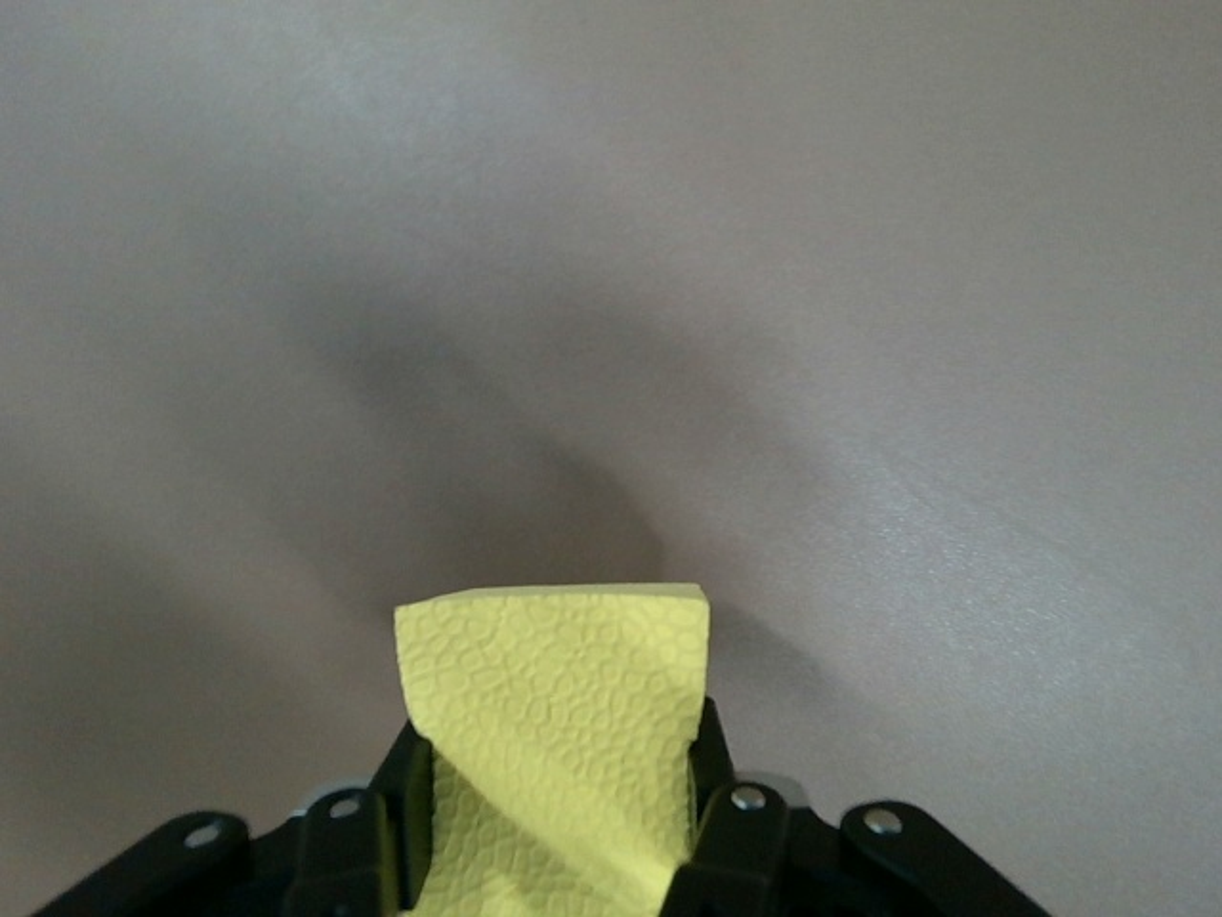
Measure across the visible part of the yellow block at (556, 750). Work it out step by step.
Physical size ≈ 4.5 cm
Edges: (436, 750), (686, 750)
Size in the image = 686 - 436 = 250 px
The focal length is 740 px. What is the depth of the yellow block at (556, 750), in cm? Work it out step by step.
Depth = focal length × physical size / size in the image = 740 × 4.5 / 250 = 13.3 cm
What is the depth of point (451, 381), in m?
0.222
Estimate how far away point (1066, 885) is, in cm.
20.9
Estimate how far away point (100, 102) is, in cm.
23.2
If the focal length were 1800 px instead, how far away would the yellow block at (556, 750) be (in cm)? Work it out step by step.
Depth = focal length × physical size / size in the image = 1800 × 4.5 / 250 = 32.4 cm
